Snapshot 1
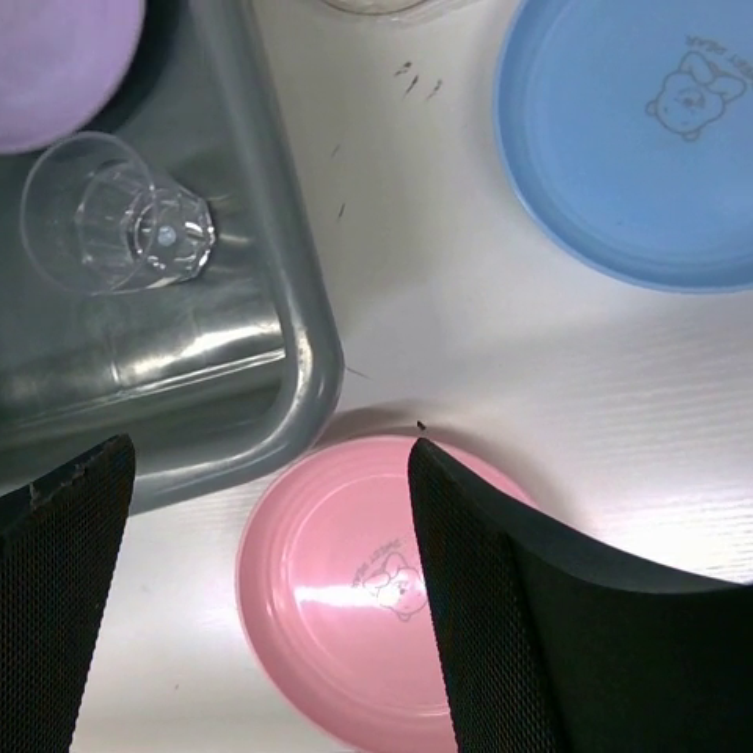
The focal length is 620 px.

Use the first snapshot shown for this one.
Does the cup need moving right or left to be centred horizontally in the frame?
right

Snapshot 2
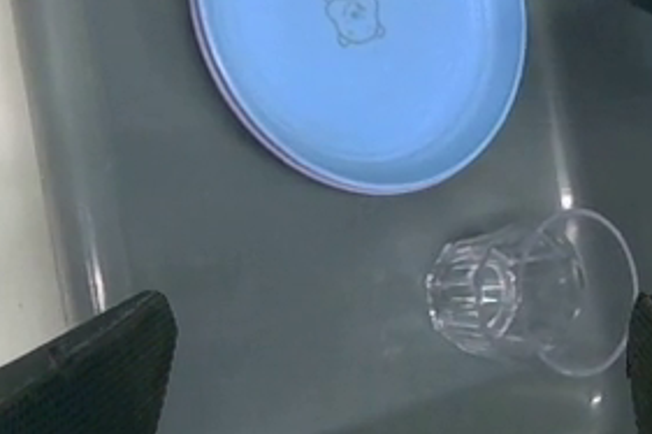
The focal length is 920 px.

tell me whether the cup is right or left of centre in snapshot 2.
right

